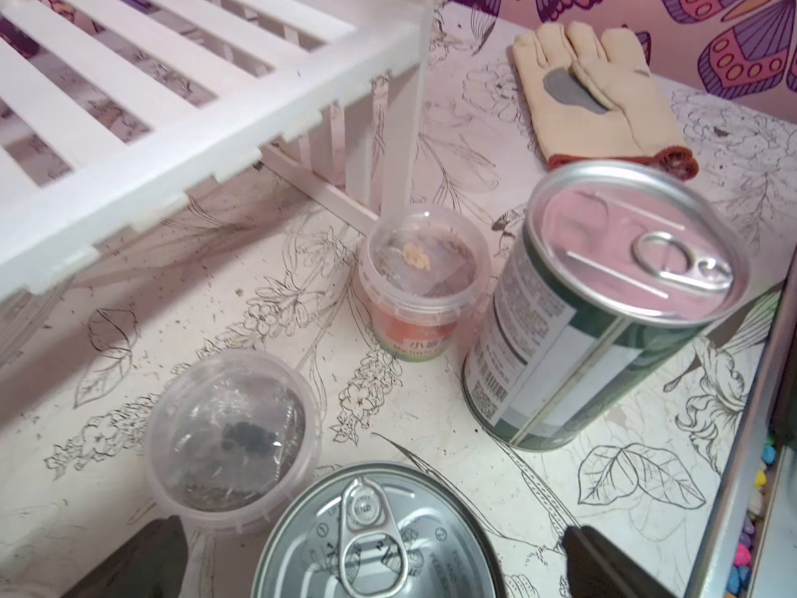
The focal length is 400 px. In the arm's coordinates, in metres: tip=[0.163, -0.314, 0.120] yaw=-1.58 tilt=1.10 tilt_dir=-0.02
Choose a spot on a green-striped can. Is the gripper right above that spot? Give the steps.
Green-striped can: pixel (627, 263)
Where the gripper would land: (370, 587)
Gap right in the image: about 0.088 m
Gap up in the image: about 0.080 m
Image right, in the arm's axes = (cos(yaw), sin(yaw)) = (cos(-1.58), sin(-1.58)) = (-0.009, -1.000)
Image up, in the arm's axes = (-sin(yaw), cos(yaw)) = (1.000, -0.009)
Move = gap right * image right + gap up * image up = 0.088 * (-0.009, -1.000) + 0.080 * (1.000, -0.009) = (0.079, -0.089) m
Target = tip + move = (0.163, -0.314) + (0.079, -0.089) = (0.242, -0.403) m
Distance to move = sqrt(0.079^2 + (-0.089)^2) = 0.119 m
Lined up (within 0.02 m)? 0.119 >= 0.02, so no
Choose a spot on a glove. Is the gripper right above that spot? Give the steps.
Glove: pixel (600, 107)
Where the gripper would land: (370, 587)
Gap right in the image: about 0.229 m
Gap up in the image: about 0.375 m
Image right, in the arm's axes = (cos(yaw), sin(yaw)) = (cos(-1.58), sin(-1.58)) = (-0.009, -1.000)
Image up, in the arm's axes = (-sin(yaw), cos(yaw)) = (1.000, -0.009)
Move = gap right * image right + gap up * image up = 0.229 * (-0.009, -1.000) + 0.375 * (1.000, -0.009) = (0.373, -0.232) m
Target = tip + move = (0.163, -0.314) + (0.373, -0.232) = (0.536, -0.546) m
Distance to move = sqrt(0.373^2 + (-0.232)^2) = 0.439 m
Lined up (within 0.02 m)? 0.439 >= 0.02, so no
